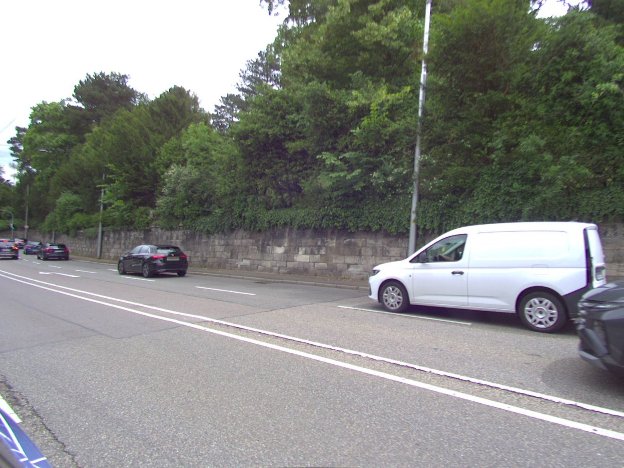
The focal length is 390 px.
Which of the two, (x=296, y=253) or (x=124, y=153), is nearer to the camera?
(x=296, y=253)

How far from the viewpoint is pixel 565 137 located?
31.7ft

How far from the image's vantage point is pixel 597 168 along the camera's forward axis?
915 cm

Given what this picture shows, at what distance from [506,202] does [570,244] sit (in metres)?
4.68

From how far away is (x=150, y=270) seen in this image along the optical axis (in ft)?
53.7

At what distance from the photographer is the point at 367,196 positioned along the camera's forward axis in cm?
1384

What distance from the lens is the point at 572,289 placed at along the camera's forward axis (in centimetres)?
593

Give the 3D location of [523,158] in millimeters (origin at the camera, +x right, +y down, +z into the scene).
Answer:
(5660, -1945, 10331)

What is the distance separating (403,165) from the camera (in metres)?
12.6

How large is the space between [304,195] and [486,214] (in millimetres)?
8714

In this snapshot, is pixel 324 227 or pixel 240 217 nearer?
pixel 324 227

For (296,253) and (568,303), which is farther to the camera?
(296,253)

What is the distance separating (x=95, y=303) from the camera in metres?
11.4

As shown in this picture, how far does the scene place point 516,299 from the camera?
21.3ft

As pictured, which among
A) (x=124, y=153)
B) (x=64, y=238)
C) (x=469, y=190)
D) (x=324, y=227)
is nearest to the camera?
(x=469, y=190)

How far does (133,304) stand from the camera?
10.9 meters

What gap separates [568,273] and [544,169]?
4.72 metres

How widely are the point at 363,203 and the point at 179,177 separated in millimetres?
12542

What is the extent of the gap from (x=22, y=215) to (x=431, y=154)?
266 ft

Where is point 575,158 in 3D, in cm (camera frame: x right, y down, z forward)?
(642, -178, 943)

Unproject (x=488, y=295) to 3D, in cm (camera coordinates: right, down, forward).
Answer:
(306, 104, 675)

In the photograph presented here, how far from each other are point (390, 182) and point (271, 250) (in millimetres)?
6831

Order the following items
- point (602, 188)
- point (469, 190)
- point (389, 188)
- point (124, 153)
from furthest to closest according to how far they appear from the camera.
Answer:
point (124, 153), point (389, 188), point (469, 190), point (602, 188)
